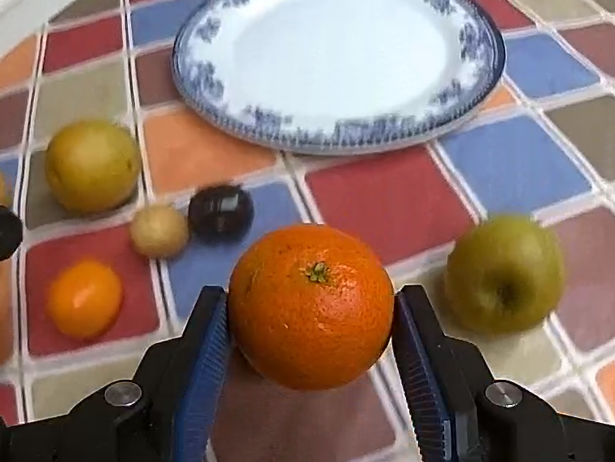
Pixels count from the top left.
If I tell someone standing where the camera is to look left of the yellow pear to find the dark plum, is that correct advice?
No.
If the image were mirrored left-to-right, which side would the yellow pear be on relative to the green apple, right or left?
Right.
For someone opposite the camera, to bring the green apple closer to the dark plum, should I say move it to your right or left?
Right.
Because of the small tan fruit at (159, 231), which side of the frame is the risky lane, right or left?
Left.
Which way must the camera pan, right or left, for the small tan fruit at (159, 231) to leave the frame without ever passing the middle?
Right.
